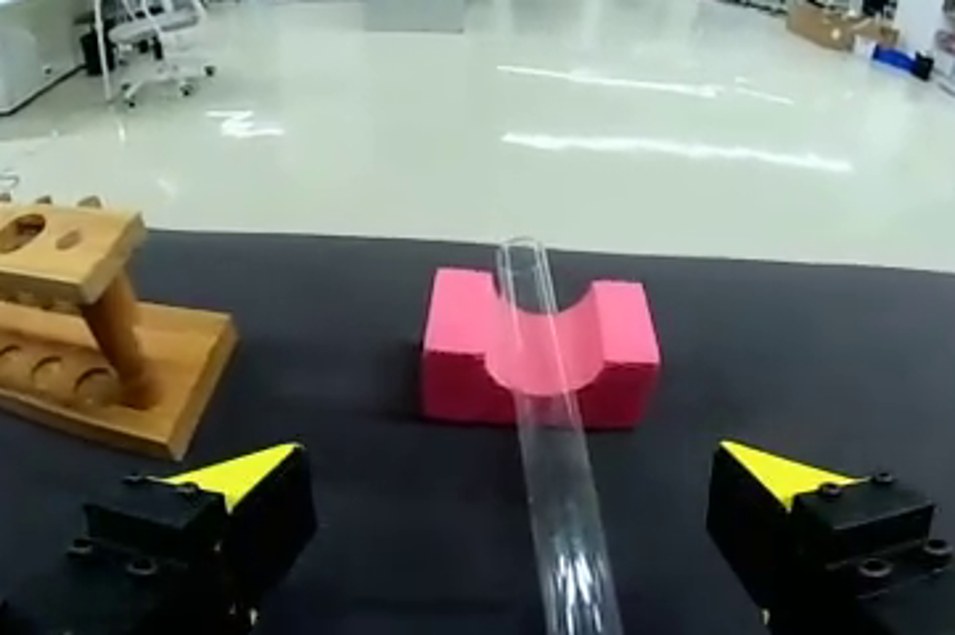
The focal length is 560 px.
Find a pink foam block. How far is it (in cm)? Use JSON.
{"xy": [474, 369], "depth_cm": 18.2}
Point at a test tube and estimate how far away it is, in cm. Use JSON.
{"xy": [575, 578], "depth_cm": 14.3}
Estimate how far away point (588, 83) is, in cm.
299.2
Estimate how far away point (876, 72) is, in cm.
445.3
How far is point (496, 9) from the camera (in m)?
4.14
